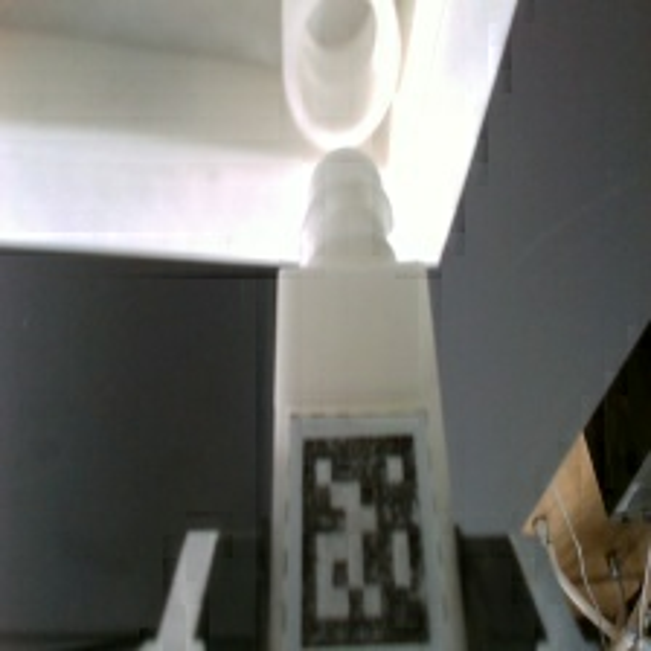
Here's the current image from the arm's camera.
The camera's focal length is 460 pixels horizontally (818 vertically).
**Question:** Tell me if the round socket at pixel (341, 59) is beyond 10 cm from the camera.
**Answer:** Yes.

**Question:** Tell me by how much pixel (62, 428) is farther from the camera than pixel (85, 62). [centimeters] Round it.
**Answer:** 11 cm.

**Question:** Who's closer to the camera, pixel (120, 207) or pixel (498, 524)?
**Answer:** Pixel (120, 207).

**Question:** How much farther from the viewer is pixel (562, 300) than the panel at pixel (146, 146) in centimeters? Round it.
**Answer:** 10 cm.

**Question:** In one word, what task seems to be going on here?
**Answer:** Assembly

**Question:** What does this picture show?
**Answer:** A white piece bearing a black-and-white square-patterned marker has its rounded tip by a ring-shaped opening on a brightly lit white object, above a dark grey surface.

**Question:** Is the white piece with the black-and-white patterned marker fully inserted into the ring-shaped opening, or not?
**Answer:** Not fully inserted

